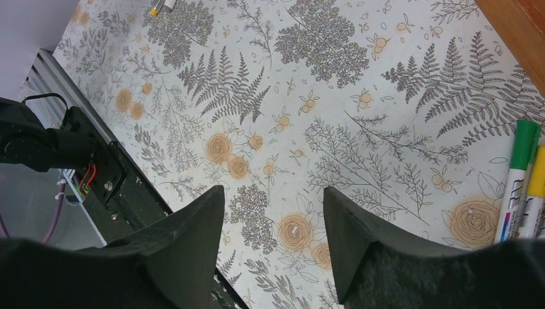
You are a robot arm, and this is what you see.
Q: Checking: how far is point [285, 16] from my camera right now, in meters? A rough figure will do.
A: 0.34 meters
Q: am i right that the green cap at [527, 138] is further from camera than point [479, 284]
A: Yes
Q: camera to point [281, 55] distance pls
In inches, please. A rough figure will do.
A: 13 inches
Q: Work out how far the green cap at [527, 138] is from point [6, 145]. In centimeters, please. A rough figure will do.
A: 56 centimeters
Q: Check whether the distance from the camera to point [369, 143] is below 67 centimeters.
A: Yes
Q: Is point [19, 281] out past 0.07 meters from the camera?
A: No
